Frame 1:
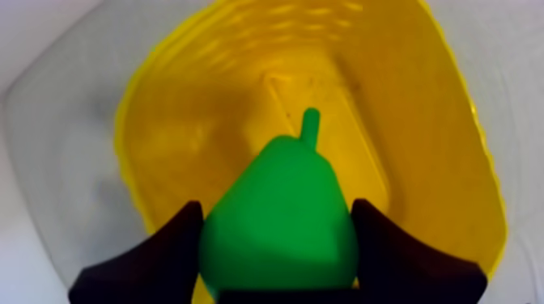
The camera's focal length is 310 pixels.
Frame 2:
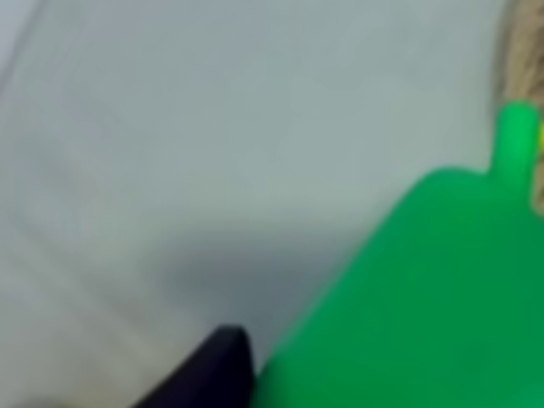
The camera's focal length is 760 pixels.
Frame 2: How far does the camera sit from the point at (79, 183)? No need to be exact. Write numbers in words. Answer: forty-two centimetres
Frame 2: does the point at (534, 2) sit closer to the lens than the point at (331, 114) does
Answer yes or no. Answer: yes
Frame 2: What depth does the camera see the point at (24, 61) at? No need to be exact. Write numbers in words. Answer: forty-four centimetres
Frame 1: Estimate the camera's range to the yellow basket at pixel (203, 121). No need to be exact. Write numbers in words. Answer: twenty-four centimetres
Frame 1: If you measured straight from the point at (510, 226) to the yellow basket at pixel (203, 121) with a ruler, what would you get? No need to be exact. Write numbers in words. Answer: thirty-one centimetres
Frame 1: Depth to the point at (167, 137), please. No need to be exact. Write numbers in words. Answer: twenty centimetres
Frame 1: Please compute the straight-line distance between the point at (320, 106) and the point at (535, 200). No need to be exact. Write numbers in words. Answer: twenty-five centimetres
